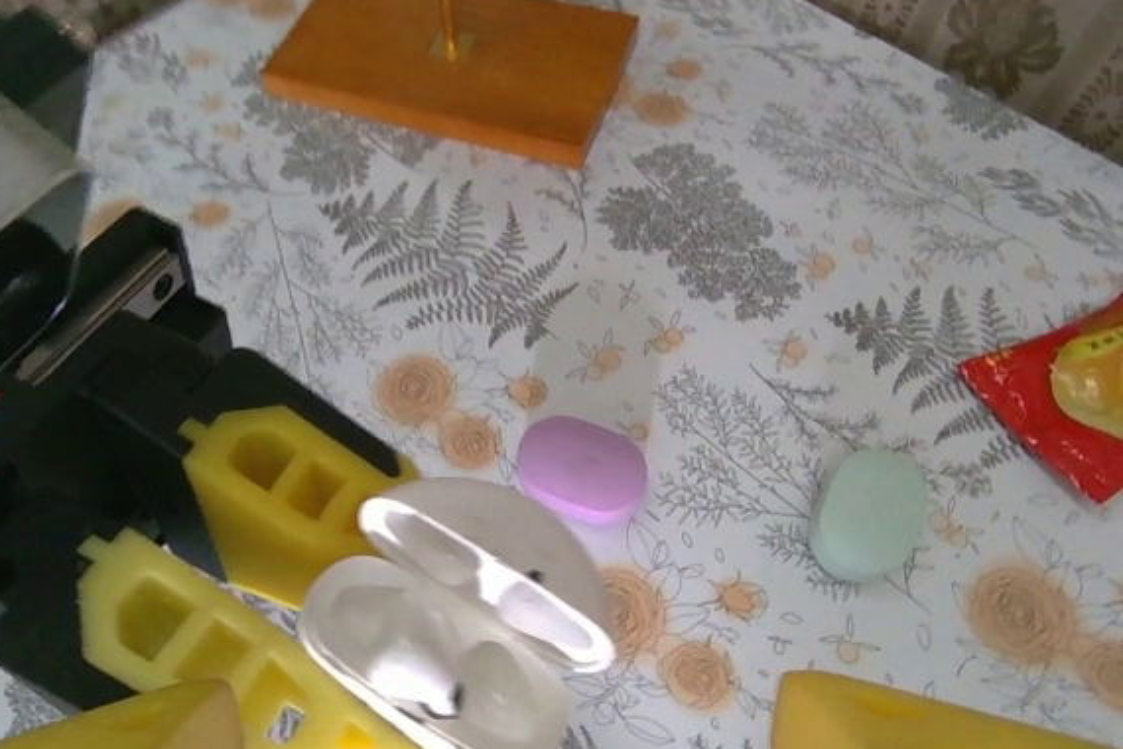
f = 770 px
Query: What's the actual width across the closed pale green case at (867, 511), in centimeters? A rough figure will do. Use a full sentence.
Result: The real width of the closed pale green case at (867, 511) is roughly 5 cm.
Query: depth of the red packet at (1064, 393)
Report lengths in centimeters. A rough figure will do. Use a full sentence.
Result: Relative to the camera, the red packet at (1064, 393) sits at a depth of 36 cm.
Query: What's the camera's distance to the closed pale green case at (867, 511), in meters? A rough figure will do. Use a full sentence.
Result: In this image, the depth of the closed pale green case at (867, 511) is roughly 0.33 m.
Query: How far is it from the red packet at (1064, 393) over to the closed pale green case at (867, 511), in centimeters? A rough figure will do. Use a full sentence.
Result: In the real scene, the red packet at (1064, 393) and the closed pale green case at (867, 511) are separated by 12 cm, point to point.
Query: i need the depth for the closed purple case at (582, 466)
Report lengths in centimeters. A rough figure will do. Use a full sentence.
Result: Along the camera's viewing axis, the closed purple case at (582, 466) is 34 cm out.
